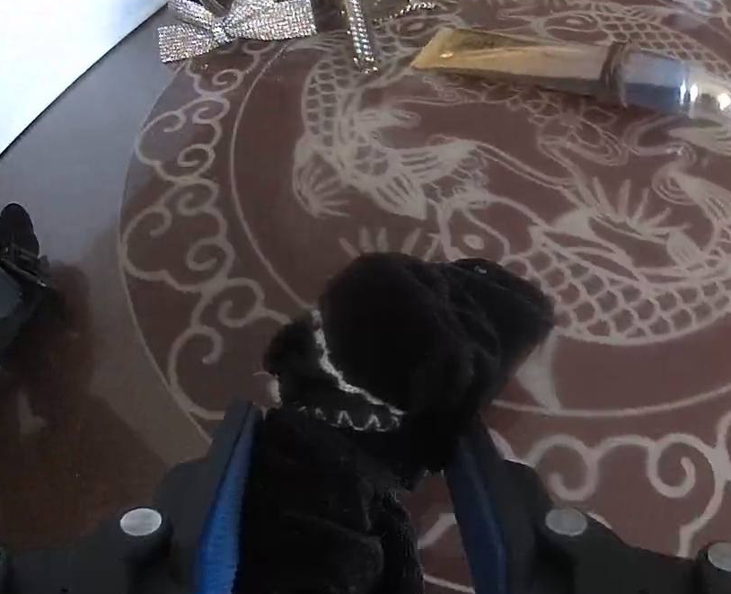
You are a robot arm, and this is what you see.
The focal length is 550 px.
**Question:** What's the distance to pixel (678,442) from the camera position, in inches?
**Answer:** 5.1 inches

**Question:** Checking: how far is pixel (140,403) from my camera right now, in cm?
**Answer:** 16.8 centimeters

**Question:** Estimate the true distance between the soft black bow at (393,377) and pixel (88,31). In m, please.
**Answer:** 0.299 meters

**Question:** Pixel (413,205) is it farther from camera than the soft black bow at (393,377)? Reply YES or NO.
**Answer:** YES

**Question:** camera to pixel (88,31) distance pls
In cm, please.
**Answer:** 27.7 centimeters

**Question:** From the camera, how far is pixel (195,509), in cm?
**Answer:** 8.0 centimeters

